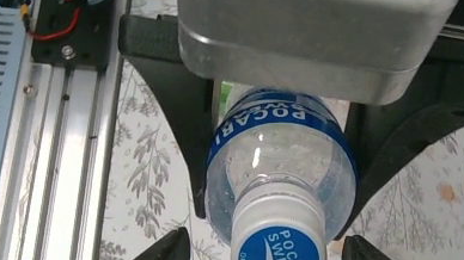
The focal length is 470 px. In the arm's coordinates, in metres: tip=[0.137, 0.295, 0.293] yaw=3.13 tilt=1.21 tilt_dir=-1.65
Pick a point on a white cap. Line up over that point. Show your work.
White cap: pixel (278, 222)
Going straight down, the gripper lands at: (265, 244)
Offset right in the picture ≈ 0.001 m
Offset up in the picture ≈ 0.003 m
Picture right, in the arm's axes = (cos(yaw), sin(yaw)) = (cos(3.13), sin(3.13)) = (-1.000, 0.012)
Picture up, in the arm's axes = (-sin(yaw), cos(yaw)) = (-0.012, -1.000)
Move = offset right × picture right + offset up × picture up = 0.001 × (-1.000, 0.012) + 0.003 × (-0.012, -1.000) = (-0.001, -0.003) m
Goal = tip + move = (0.137, 0.295) + (-0.001, -0.003) = (0.136, 0.292) m
Distance to move = √((-0.001)² + (-0.003)²) = 0.003 m
Already lined up (within 0.02 m)? 0.003 < 0.02, so yes
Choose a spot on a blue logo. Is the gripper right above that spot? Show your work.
Blue logo: pixel (278, 258)
Going straight down, the gripper lands at: (265, 244)
Offset right in the picture ≈ 0.002 m
Offset up in the picture ≈ -0.006 m
Picture right, in the arm's axes = (cos(yaw), sin(yaw)) = (cos(3.13), sin(3.13)) = (-1.000, 0.012)
Picture up, in the arm's axes = (-sin(yaw), cos(yaw)) = (-0.012, -1.000)
Move = offset right × picture right + offset up × picture up = 0.002 × (-1.000, 0.012) + (-0.006) × (-0.012, -1.000) = (-0.002, 0.006) m
Goal = tip + move = (0.137, 0.295) + (-0.002, 0.006) = (0.135, 0.301) m
Distance to move = √((-0.002)² + 0.006²) = 0.006 m
Lined up (within 0.02 m)? 0.006 < 0.02, so yes
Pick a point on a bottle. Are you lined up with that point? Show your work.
Bottle: pixel (281, 189)
Going straight down, the gripper lands at: (265, 244)
Offset right in the picture ≈ 0.005 m
Offset up in the picture ≈ 0.018 m
Picture right, in the arm's axes = (cos(yaw), sin(yaw)) = (cos(3.13), sin(3.13)) = (-1.000, 0.012)
Picture up, in the arm's axes = (-sin(yaw), cos(yaw)) = (-0.012, -1.000)
Move = offset right × picture right + offset up × picture up = 0.005 × (-1.000, 0.012) + 0.018 × (-0.012, -1.000) = (-0.005, -0.018) m
Goal = tip + move = (0.137, 0.295) + (-0.005, -0.018) = (0.132, 0.277) m
Distance to move = √((-0.005)² + (-0.018)²) = 0.019 m
Lined up (within 0.02 m)? 0.019 < 0.02, so yes
